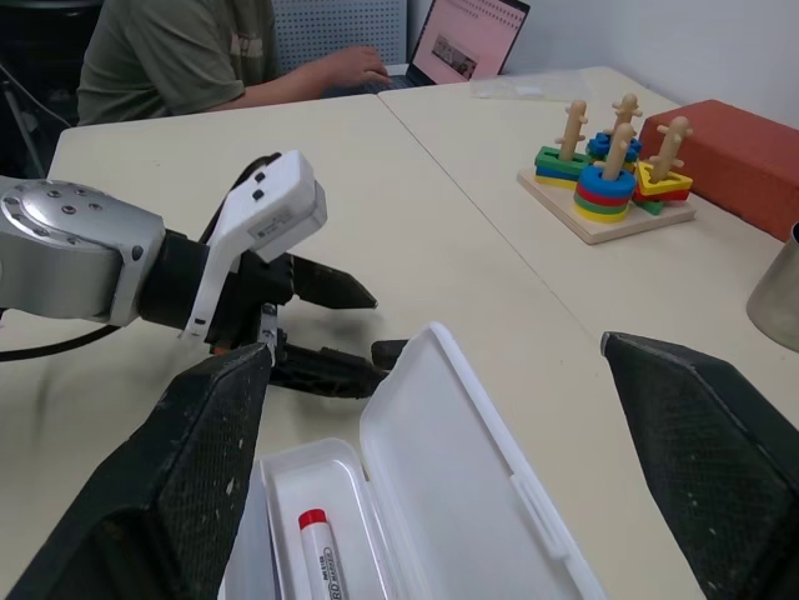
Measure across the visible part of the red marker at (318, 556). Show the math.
Real span ≈ 1.5 cm
Edge pixels: (306, 559), (337, 553)
Apparent span = sqrt((337 - 306)^2 + (559 - 553)^2) = 32 px
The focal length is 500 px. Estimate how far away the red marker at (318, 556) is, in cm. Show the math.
Depth = focal length * real span / apparent span = 500 * 1.5 / 32 = 23.4 cm
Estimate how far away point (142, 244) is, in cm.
24.0
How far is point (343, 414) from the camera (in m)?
0.32
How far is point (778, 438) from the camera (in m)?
0.06
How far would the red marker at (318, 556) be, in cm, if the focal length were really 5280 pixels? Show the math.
Depth = focal length * real span / apparent span = 5280 * 1.5 / 32 = 247.5 cm
